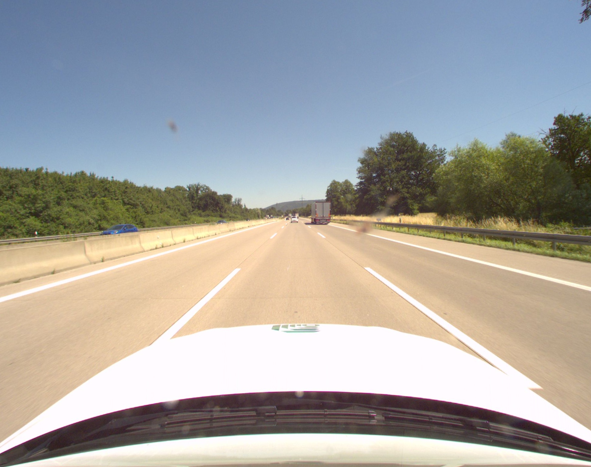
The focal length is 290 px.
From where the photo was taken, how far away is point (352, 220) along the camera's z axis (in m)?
48.3

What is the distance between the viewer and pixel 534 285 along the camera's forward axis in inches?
246

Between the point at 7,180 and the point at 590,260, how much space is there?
55.3m

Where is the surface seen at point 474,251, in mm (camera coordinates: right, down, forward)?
(7167, 674, 11933)

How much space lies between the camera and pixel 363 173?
215 ft

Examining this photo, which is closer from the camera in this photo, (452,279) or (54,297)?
(54,297)

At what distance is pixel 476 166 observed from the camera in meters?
26.3

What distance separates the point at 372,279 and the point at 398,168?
63499 millimetres

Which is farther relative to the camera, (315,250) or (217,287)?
(315,250)

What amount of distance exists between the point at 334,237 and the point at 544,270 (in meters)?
12.8

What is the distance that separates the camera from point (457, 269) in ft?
26.8

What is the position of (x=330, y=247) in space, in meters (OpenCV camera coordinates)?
(1.63, 0.63, 13.90)

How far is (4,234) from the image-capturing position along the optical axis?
3015 centimetres

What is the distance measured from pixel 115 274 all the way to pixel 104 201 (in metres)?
48.0

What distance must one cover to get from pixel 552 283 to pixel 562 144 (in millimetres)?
41145

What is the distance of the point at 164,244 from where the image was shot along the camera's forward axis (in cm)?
1533

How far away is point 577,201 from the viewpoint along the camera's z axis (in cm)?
2152

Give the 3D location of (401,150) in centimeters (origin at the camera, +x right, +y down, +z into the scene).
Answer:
(2284, -1774, 6276)

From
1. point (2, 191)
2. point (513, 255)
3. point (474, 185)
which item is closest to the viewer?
point (513, 255)

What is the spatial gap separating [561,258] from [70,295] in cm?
1374

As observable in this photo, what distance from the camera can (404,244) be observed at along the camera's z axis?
14.9m

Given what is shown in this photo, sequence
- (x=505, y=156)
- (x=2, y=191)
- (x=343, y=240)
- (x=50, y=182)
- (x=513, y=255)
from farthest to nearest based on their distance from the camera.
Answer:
(x=50, y=182)
(x=2, y=191)
(x=505, y=156)
(x=343, y=240)
(x=513, y=255)
